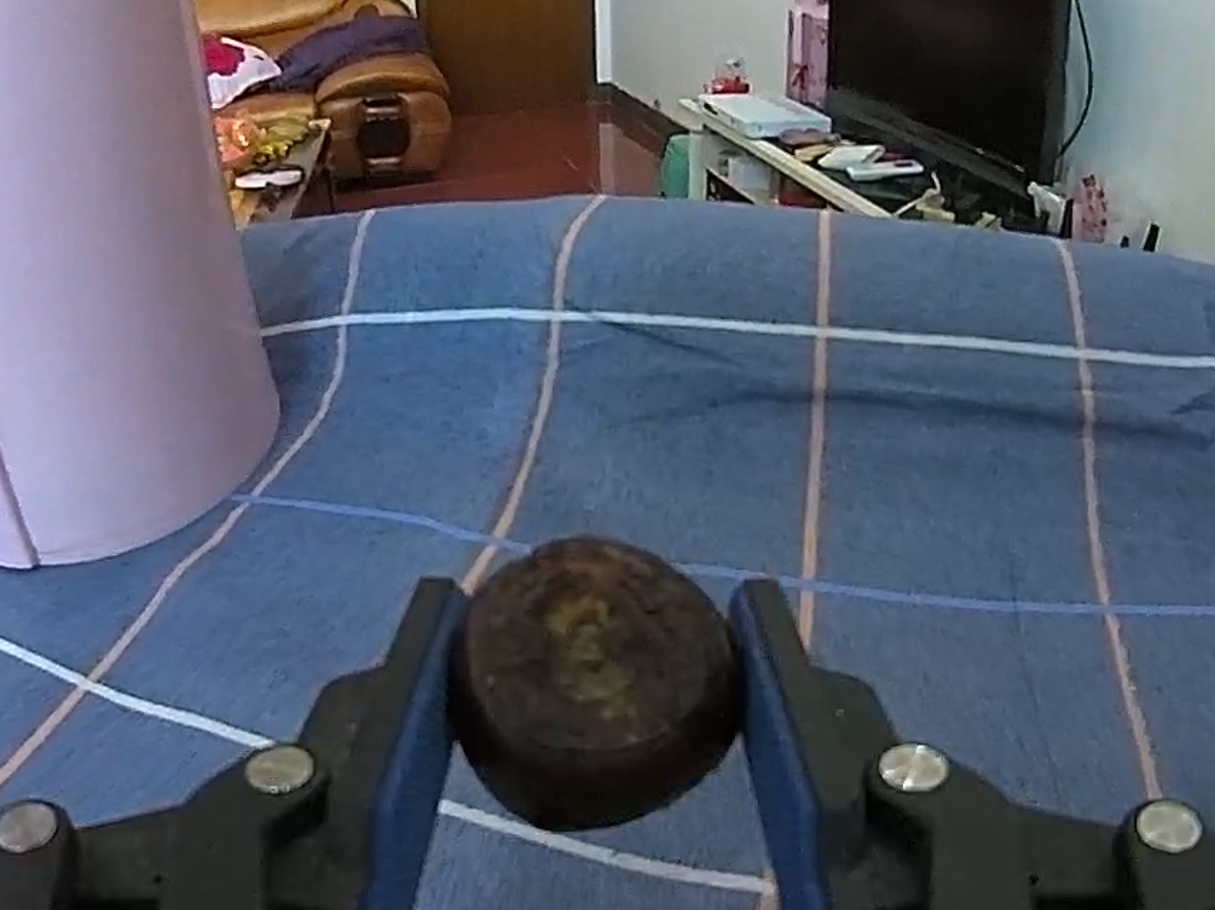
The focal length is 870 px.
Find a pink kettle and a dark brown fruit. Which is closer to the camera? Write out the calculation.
Pink kettle: pixel (49, 210), depth ~ 20.2 cm
Dark brown fruit: pixel (596, 699), depth ~ 9.7 cm
Depths: 9.7 < 20.2
Answer: dark brown fruit
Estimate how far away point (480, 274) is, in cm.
31.4
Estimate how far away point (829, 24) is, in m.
1.918
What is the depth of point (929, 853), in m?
0.065
